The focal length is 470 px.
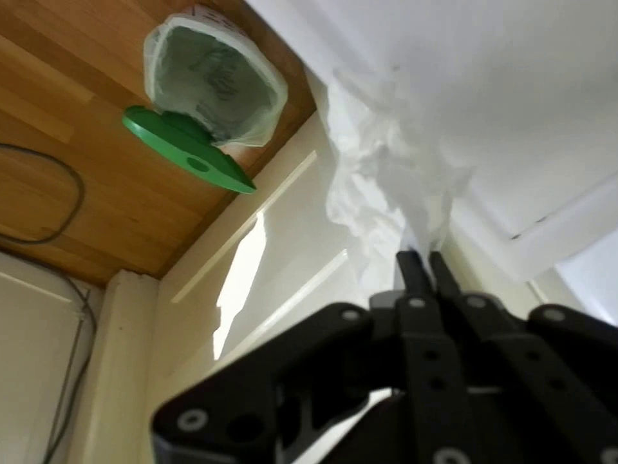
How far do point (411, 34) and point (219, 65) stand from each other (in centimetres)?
100.3

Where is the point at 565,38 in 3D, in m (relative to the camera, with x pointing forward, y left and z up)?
(0.219, -0.122, 0.092)

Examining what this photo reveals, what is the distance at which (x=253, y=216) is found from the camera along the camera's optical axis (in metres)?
1.30

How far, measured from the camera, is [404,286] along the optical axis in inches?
5.62

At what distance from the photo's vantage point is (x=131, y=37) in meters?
1.09

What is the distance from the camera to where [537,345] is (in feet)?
0.32

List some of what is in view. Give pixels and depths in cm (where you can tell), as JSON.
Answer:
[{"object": "door", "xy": [295, 258], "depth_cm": 105.4}, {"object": "lined bin", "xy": [218, 82], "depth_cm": 113.8}, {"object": "cable", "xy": [77, 177]}, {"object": "brown wooden floor", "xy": [13, 129], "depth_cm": 120.6}]

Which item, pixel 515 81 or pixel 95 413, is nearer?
pixel 515 81

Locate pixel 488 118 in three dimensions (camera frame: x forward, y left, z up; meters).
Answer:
(0.243, -0.094, 0.059)

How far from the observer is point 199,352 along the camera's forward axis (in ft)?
3.97

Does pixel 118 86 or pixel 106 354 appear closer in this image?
pixel 118 86

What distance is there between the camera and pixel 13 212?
136.3cm

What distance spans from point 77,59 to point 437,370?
1.24 m

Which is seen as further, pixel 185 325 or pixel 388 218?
pixel 185 325

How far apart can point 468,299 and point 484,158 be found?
158 millimetres

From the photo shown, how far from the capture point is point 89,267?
1547 millimetres

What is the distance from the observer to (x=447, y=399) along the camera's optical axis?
0.269 ft

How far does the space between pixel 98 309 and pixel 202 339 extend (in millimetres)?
519
